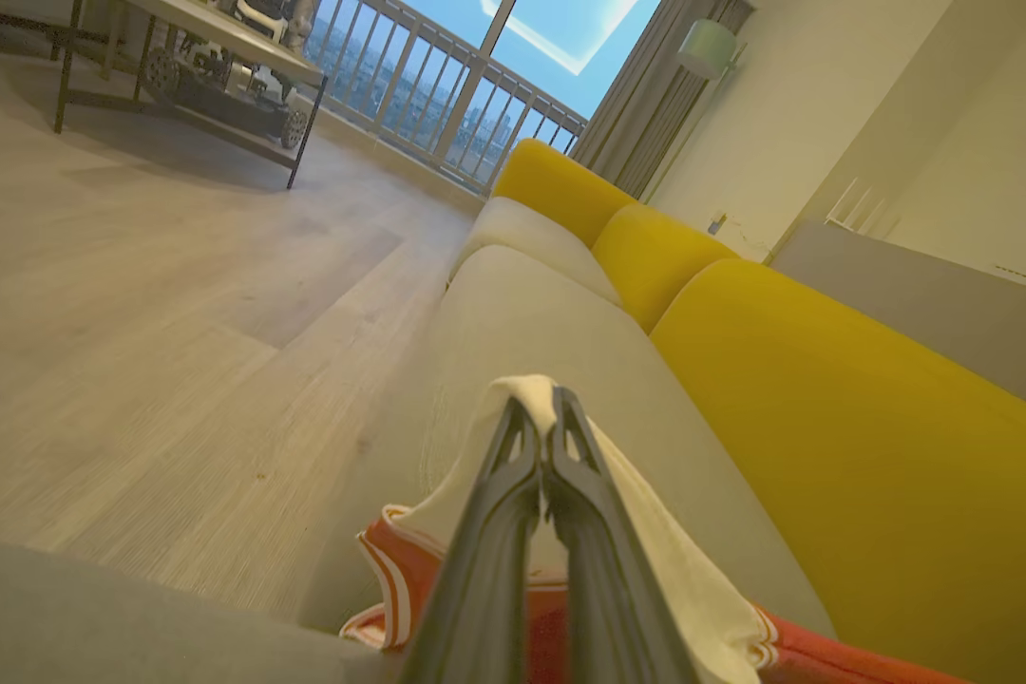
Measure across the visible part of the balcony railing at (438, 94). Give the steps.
Real size ≈ 84.6 cm
Edge pixels: (405, 151), (468, 43)
Apparent size = √((468 - 405)² + (151 - 43)²) = 125 px
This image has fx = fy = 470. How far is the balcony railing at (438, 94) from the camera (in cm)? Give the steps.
Distance = focal length × real size / apparent size = 470 × 84.6 / 125 = 318.1 cm
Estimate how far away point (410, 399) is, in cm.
54.0
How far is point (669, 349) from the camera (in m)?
1.29
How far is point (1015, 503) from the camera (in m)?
0.48
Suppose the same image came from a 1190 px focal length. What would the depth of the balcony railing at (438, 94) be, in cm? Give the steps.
Distance = focal length × real size / apparent size = 1190 × 84.6 / 125 = 805.4 cm
